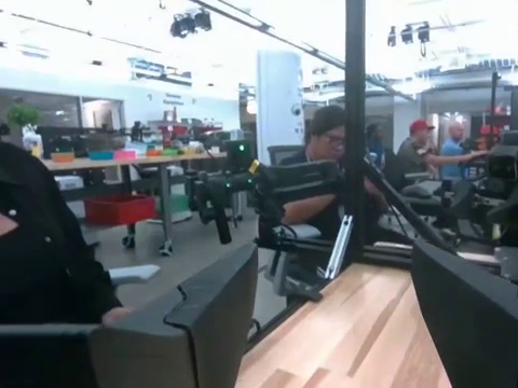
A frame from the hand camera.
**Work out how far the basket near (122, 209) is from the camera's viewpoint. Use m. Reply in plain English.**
The basket near (122, 209) sits 3.264 meters from the camera.

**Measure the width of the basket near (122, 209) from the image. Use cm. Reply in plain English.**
The basket near (122, 209) measures 26.6 centimeters across.

